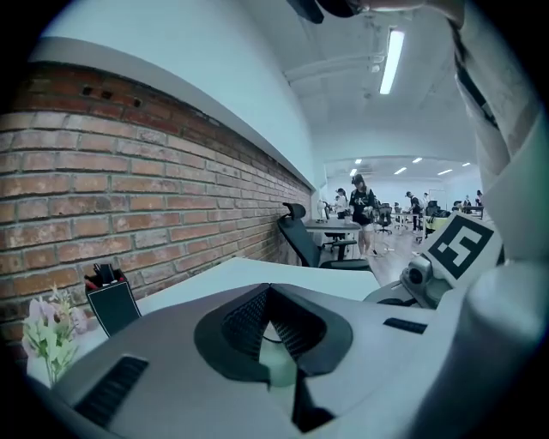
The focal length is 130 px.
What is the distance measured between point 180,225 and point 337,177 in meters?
5.455

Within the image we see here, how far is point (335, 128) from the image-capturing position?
9.151ft

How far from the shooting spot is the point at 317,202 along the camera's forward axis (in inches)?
124.55

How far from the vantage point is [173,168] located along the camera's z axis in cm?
39.7

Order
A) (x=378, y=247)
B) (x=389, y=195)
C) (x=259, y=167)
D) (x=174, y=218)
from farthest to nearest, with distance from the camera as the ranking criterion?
(x=389, y=195)
(x=378, y=247)
(x=259, y=167)
(x=174, y=218)

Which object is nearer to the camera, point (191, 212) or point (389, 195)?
point (191, 212)

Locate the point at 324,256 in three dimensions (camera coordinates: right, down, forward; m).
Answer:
(1.287, 0.948, 3.113)

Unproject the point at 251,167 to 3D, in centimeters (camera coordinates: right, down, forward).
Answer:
(-15.5, -36.3, 86.2)

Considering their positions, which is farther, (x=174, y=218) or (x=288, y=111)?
(x=288, y=111)

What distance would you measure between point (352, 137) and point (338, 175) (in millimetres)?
2086

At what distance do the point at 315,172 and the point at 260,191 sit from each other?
274.8cm

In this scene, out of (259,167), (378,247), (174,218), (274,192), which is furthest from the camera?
(378,247)

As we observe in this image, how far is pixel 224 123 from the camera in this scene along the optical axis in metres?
0.543

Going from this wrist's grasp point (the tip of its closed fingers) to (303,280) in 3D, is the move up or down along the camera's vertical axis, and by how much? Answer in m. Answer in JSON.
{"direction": "down", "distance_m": 0.154}

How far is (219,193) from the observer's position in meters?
0.608

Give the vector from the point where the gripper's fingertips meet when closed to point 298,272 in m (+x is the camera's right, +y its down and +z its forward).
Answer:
(0.087, 0.148, 0.362)

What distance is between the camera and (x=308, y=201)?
280.4 centimetres

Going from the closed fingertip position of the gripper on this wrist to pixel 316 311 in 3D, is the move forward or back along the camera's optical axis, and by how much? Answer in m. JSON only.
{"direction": "back", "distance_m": 0.053}

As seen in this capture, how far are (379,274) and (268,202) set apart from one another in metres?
2.441

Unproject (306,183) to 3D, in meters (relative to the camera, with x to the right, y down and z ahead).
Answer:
(0.595, -0.669, 2.284)

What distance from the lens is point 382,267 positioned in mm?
2142

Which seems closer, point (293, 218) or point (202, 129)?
point (202, 129)

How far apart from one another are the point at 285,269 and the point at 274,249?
707 millimetres

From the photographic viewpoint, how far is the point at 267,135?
2.556 ft

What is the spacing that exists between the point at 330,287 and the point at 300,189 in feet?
6.497

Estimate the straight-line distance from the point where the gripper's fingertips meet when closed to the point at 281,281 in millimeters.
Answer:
337

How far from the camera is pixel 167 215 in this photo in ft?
1.262
